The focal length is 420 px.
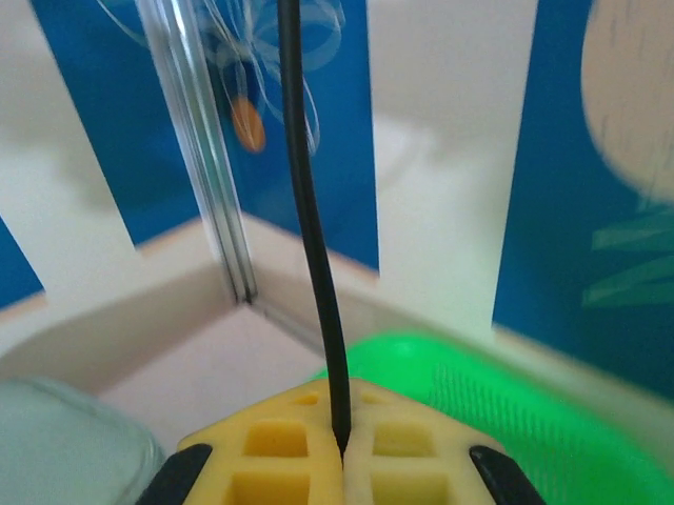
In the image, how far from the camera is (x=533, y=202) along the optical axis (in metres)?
0.282

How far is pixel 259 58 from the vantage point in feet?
1.351

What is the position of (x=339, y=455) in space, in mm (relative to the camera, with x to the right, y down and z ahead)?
(1, 31, 63)

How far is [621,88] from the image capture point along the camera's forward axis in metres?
0.219

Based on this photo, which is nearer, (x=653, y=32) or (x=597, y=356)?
(x=653, y=32)

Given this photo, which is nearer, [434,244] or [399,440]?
[399,440]

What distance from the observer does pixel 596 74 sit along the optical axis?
0.734 feet

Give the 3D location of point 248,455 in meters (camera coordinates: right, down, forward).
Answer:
(-0.014, 0.032, 0.066)

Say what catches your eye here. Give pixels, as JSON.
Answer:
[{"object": "black cable", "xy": [305, 210]}]

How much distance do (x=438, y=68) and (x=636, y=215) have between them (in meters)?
0.156

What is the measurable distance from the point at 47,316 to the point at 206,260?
8.24 inches

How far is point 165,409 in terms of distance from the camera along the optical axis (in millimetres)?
471

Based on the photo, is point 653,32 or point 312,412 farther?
point 653,32

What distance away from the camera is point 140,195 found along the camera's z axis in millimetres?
514

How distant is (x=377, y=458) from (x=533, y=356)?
325mm

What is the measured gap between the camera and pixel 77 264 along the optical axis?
48.7 centimetres

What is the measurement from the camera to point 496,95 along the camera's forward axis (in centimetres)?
26.6

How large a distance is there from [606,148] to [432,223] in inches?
5.61
